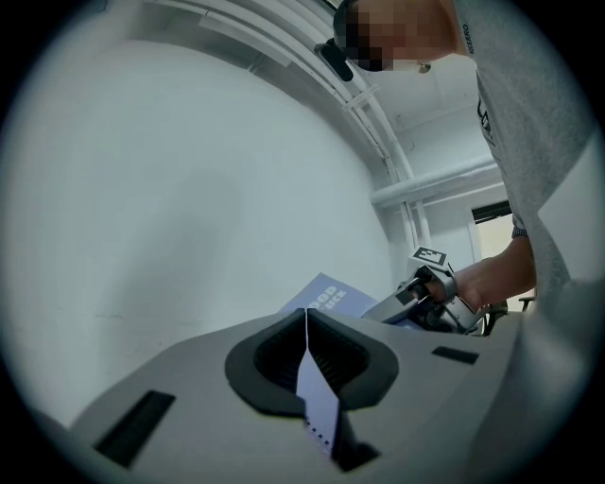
How much further from the lens than pixel [231, 123] is pixel [345, 191]?
Answer:
21.9 inches
How much further from the lens than pixel [205, 252] is pixel [271, 256]?
Answer:
6.3 inches
From the camera's point of view, is pixel [371, 230] more than 80 inches away?
Answer:
no
What's the camera's distance to pixel [378, 255]?
Answer:
50.1 inches
